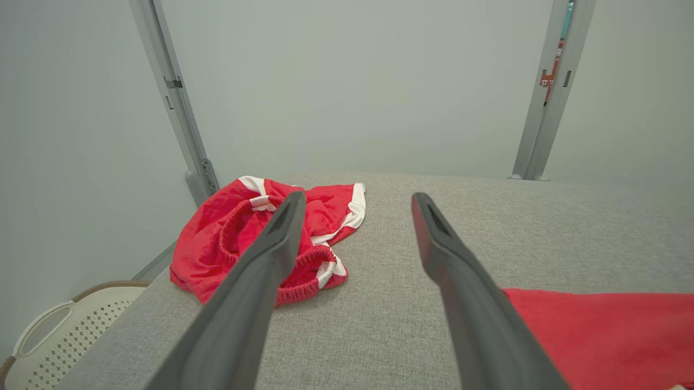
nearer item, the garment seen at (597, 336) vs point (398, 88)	garment seen at (597, 336)
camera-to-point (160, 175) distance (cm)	71.0
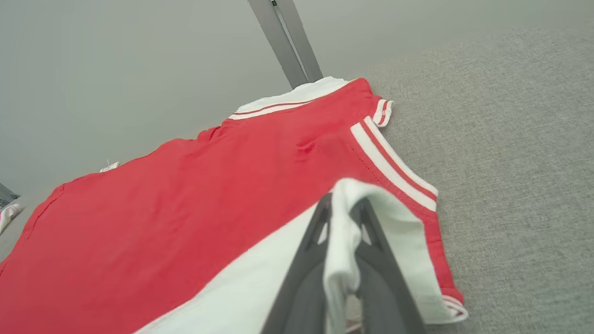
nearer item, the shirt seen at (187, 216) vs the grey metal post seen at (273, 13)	shirt
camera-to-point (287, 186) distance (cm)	24.0
